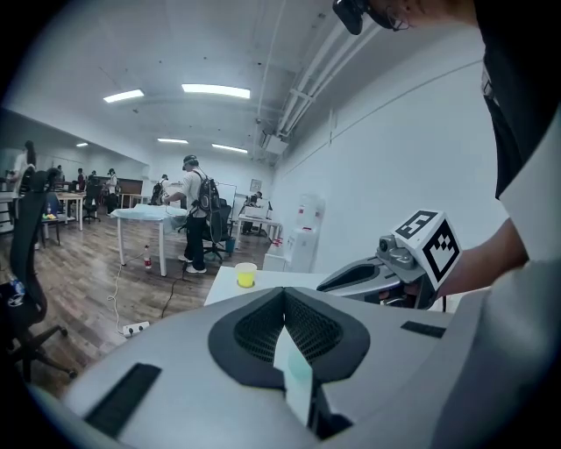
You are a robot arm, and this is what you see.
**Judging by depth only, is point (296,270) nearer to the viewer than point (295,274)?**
No

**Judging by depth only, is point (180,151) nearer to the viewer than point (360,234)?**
No

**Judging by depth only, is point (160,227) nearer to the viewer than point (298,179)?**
Yes

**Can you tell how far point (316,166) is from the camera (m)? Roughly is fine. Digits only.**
1.9

